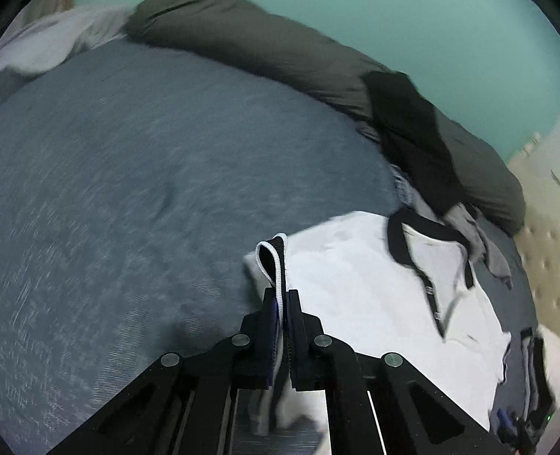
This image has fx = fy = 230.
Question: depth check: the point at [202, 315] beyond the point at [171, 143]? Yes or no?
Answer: no

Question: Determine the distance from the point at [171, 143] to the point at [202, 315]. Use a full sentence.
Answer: From the point at [171, 143] to the point at [202, 315] it is 23.7 centimeters.

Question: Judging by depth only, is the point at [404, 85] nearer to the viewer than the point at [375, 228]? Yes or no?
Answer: no

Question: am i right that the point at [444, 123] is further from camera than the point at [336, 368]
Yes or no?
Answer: yes

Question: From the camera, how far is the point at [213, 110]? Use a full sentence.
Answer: Relative to the camera, the point at [213, 110] sits at a depth of 36.8 centimeters.

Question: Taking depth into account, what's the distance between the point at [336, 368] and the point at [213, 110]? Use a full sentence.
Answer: The direct distance between the point at [336, 368] and the point at [213, 110] works out to 42.4 centimeters.

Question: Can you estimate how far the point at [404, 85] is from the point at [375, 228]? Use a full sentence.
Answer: Measured point to point, the point at [375, 228] and the point at [404, 85] are 54.5 centimeters apart.

